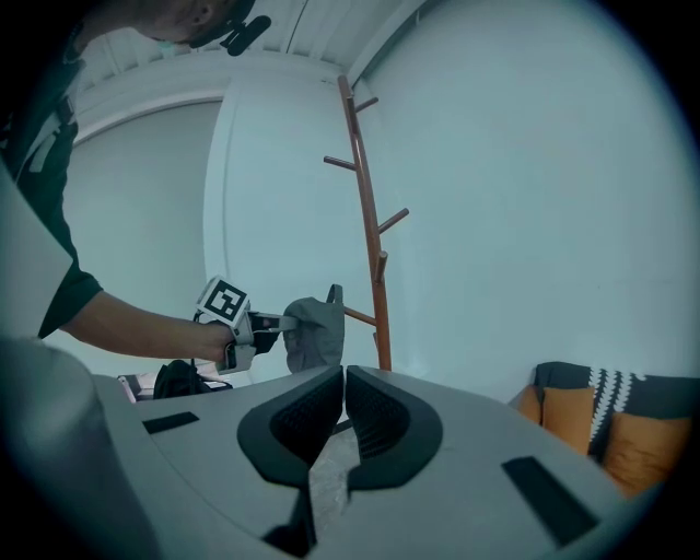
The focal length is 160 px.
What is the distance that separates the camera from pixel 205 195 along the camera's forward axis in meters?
0.551

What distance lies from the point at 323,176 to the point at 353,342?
0.912 m

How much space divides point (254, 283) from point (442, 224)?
0.882 meters

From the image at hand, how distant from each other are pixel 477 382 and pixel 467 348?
0.603ft

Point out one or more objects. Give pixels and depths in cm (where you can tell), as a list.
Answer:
- cap [314, 334]
- stand [366, 219]: 37.0 cm

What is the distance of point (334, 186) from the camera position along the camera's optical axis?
0.797m

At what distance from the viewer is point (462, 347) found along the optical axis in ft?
2.208

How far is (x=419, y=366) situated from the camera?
0.911 m

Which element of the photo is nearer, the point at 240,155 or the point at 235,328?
the point at 235,328

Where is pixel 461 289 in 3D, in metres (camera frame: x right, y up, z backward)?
(0.495, -0.032, -0.654)

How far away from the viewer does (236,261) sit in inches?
24.71

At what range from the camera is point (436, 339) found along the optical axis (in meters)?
0.790

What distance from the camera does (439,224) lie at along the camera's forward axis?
2.274 ft

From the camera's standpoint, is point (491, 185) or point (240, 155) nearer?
point (491, 185)

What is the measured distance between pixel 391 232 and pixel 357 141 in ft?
1.952

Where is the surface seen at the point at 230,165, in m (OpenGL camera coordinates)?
(-0.566, 0.552, -0.586)

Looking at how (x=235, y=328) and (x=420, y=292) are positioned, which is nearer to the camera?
(x=235, y=328)

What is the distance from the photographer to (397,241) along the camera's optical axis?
2.964 ft
